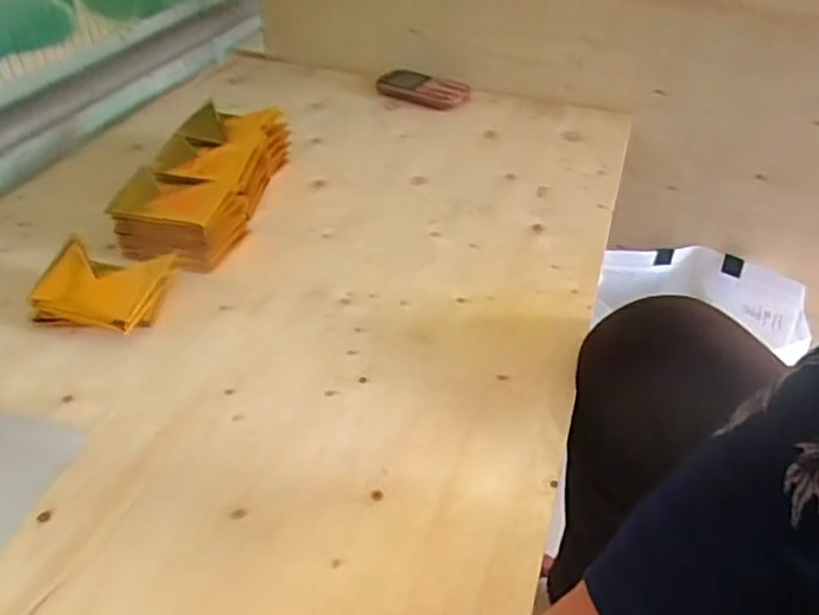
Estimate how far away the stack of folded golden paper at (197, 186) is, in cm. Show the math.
Edge pixels: (275, 107), (135, 260)
Actual size across the view ~ 21.8 cm
Size in the image = sqrt((275 - 135)**2 + (260 - 107)**2) = 207 px
Focal length ~ 660 px
Distance = focal length * actual size / size in the image = 660 * 21.8 / 207 = 69.5 cm
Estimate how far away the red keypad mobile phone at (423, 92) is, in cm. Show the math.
Edge pixels: (376, 79), (469, 100)
Actual size across the view ~ 13.7 cm
Size in the image = sqrt((469 - 376)**2 + (100 - 79)**2) = 95 px
Distance = focal length * actual size / size in the image = 660 * 13.7 / 95 = 95.2 cm
